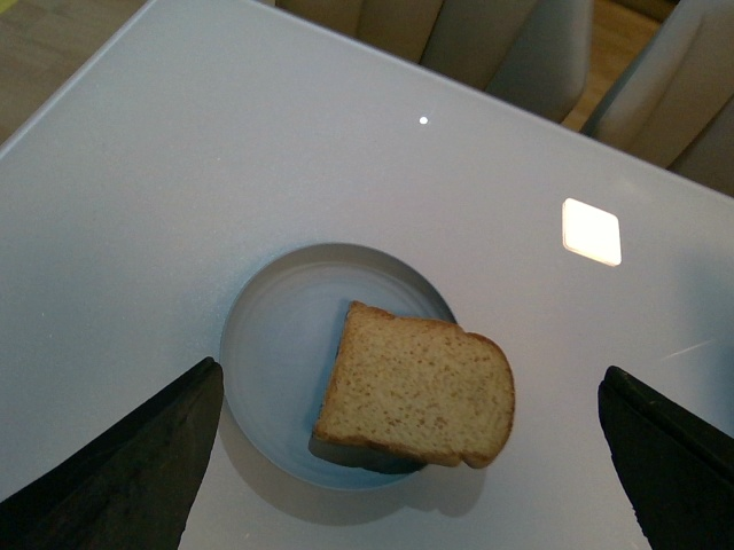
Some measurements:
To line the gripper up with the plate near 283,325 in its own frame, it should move 75 mm left and 148 mm down.
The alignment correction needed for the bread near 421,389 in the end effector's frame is 32 mm right and 172 mm down.
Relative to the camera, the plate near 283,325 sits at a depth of 371 mm.
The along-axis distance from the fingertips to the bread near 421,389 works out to 179 mm.
